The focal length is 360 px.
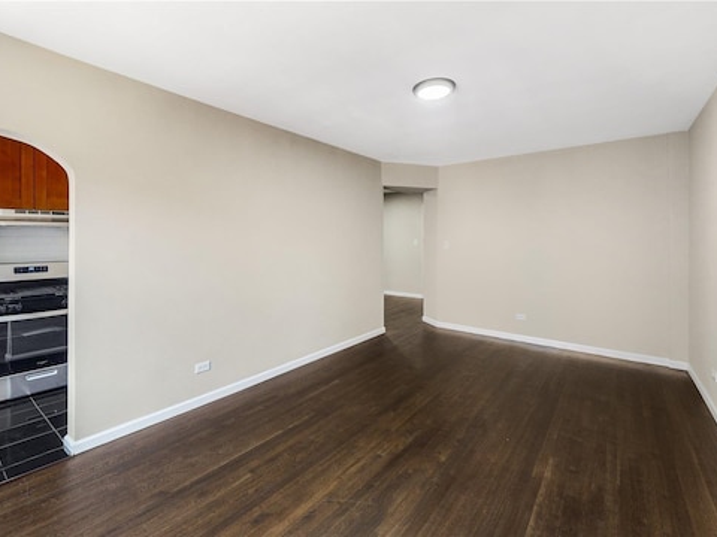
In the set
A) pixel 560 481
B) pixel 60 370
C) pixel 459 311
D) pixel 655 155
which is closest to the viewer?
pixel 560 481

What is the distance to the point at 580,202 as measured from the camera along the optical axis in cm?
453

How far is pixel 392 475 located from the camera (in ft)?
7.10

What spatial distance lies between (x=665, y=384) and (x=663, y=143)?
8.41 feet

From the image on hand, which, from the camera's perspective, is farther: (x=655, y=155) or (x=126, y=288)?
(x=655, y=155)

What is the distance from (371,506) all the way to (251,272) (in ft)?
7.60

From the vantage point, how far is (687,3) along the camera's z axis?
1816 millimetres

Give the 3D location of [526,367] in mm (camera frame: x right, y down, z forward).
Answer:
(1874, 1107, 4000)

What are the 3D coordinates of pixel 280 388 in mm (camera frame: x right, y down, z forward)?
(-761, 1160, 3441)

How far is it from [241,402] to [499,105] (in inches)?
136

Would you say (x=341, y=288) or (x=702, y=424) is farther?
(x=341, y=288)

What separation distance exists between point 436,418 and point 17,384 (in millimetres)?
3590

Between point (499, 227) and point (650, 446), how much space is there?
10.7 feet

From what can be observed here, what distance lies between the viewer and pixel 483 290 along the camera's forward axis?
17.6 ft

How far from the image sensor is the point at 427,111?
128 inches

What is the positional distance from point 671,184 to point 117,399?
566 centimetres

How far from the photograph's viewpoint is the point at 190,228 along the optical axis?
117 inches

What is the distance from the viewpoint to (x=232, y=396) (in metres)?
3.28

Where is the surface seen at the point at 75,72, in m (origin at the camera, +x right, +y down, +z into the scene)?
(-1.87, -1.30, 2.33)

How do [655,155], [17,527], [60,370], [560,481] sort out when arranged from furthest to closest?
[655,155] > [60,370] > [560,481] > [17,527]

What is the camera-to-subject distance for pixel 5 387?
300 cm

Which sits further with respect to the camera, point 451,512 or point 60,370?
point 60,370

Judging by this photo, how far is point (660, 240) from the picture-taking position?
4.02 metres
